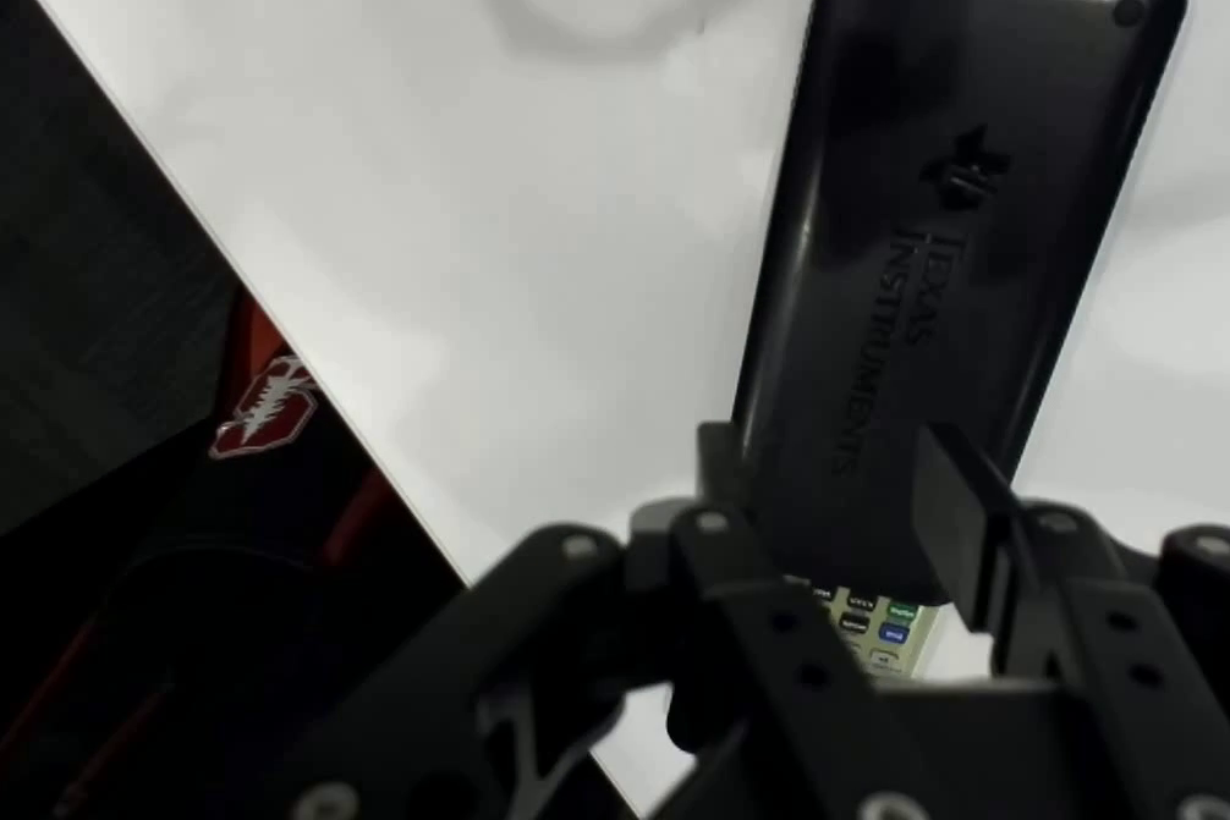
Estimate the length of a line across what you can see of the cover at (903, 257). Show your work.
Physical size: about 8.7 cm
Opposite edges: (768, 227), (1079, 297)
Size in the image = sqrt((1079 - 768)^2 + (297 - 227)^2) = 319 px
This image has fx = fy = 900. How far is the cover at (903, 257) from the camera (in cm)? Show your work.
Distance = focal length * physical size / size in the image = 900 * 8.7 / 319 = 24.5 cm
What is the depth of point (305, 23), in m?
0.252
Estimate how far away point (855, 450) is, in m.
0.283
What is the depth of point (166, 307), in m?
1.179
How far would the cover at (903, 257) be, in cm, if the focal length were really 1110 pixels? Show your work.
Distance = focal length * physical size / size in the image = 1110 * 8.7 / 319 = 30.3 cm
